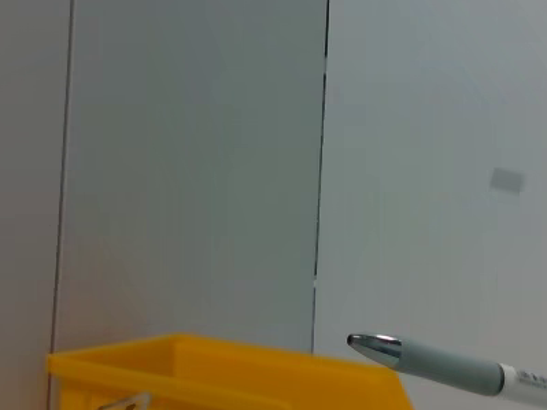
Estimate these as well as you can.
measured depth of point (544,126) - 32.7 in
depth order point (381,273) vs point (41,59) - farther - point (381,273)
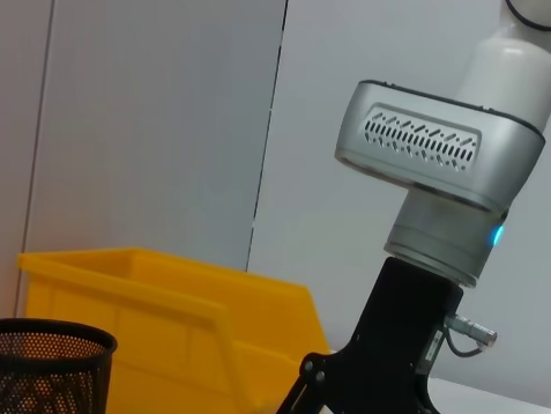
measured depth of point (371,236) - 34.4 in
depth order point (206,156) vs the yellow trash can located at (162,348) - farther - point (206,156)
